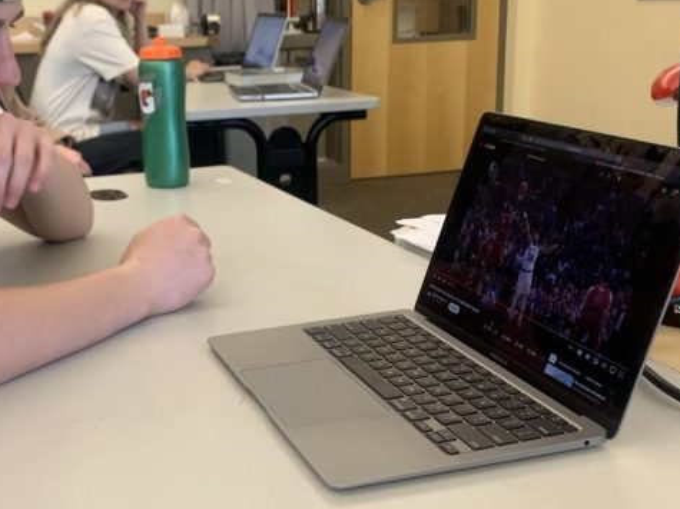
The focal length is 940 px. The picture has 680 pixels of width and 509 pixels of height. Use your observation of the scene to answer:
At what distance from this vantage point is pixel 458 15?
201 inches

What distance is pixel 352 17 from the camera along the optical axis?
4881mm

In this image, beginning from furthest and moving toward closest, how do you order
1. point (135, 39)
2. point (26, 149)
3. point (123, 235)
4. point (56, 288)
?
1. point (135, 39)
2. point (123, 235)
3. point (26, 149)
4. point (56, 288)

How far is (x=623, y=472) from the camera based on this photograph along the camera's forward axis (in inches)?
27.8

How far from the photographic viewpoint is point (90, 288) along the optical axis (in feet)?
3.11

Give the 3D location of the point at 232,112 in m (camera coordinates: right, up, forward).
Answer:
(-0.35, 0.47, 3.05)

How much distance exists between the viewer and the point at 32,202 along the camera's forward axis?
1.26 meters

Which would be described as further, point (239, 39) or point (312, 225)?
point (239, 39)

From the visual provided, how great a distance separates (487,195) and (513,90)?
4270mm

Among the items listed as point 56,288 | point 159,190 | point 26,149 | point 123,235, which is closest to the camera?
point 56,288

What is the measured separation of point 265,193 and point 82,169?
1.09 feet

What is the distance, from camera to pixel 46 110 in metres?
3.43

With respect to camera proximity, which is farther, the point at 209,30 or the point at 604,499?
the point at 209,30

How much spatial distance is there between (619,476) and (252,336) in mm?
374

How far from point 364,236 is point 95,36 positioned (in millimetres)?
2319

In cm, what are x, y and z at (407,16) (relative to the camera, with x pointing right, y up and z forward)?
(35, 127, 504)

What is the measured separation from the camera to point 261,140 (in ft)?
11.3

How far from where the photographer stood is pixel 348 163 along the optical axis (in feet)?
16.8

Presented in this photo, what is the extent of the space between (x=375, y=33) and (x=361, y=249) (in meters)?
3.87

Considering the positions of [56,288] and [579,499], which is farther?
[56,288]

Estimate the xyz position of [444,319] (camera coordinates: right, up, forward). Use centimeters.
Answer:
(10, -6, 94)

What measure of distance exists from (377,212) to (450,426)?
3.84 meters

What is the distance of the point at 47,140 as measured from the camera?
120cm
